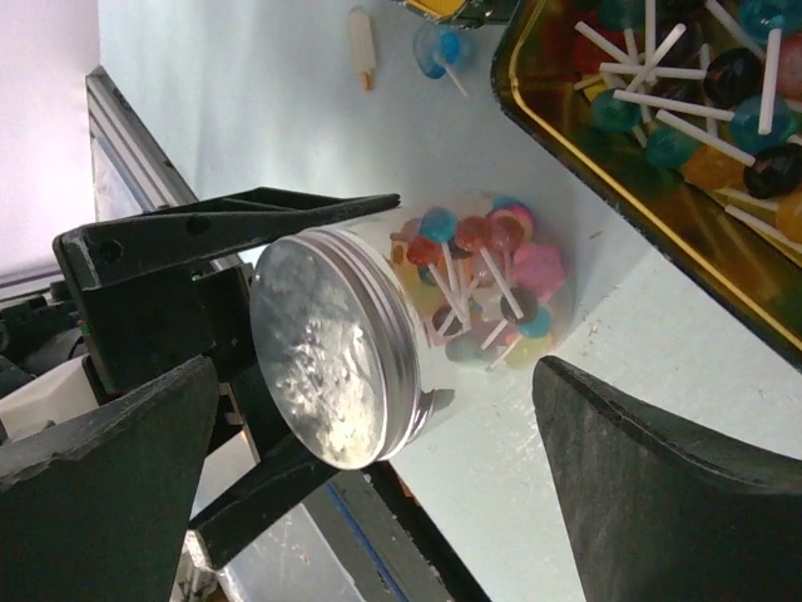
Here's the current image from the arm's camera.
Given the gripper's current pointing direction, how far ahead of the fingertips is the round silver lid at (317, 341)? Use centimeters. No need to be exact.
2cm
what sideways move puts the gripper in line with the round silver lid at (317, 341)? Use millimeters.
18mm left
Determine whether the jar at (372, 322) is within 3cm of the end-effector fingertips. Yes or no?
yes
